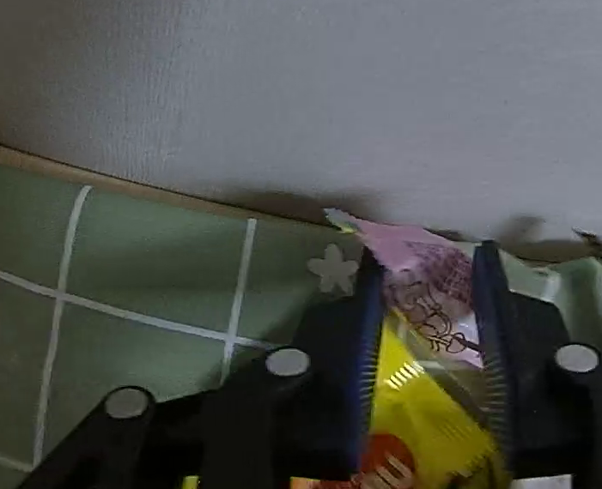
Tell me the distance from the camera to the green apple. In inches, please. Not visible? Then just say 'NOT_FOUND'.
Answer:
NOT_FOUND
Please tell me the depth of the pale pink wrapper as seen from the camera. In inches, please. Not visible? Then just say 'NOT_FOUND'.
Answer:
5.4in.
